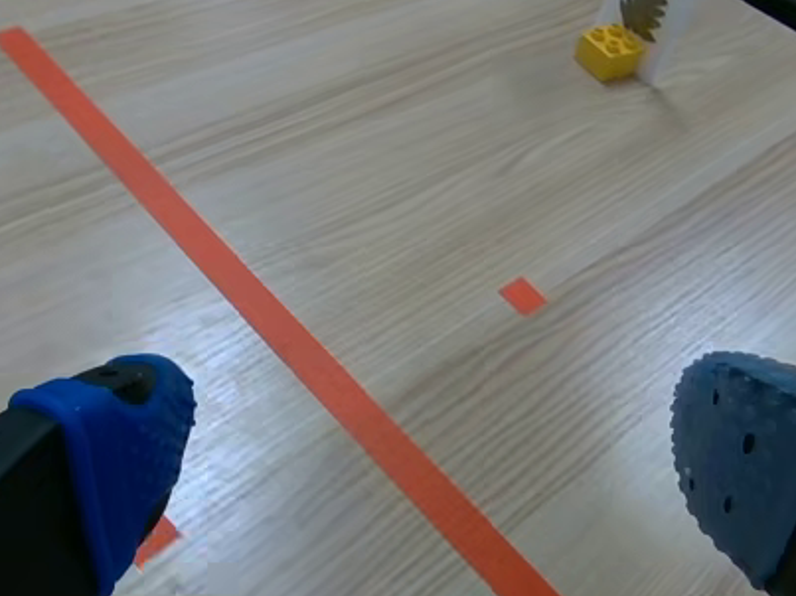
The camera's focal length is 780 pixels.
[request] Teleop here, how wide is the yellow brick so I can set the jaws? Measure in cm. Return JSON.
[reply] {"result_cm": 4.4}
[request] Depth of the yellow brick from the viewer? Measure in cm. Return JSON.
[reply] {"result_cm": 52.0}
